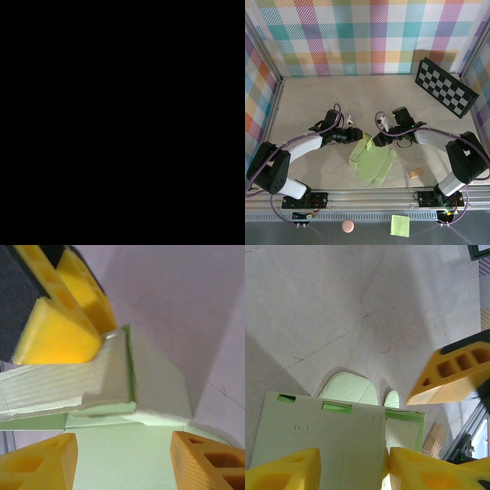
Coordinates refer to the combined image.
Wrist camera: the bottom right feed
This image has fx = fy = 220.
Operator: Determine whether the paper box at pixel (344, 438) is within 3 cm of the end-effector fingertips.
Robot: Yes
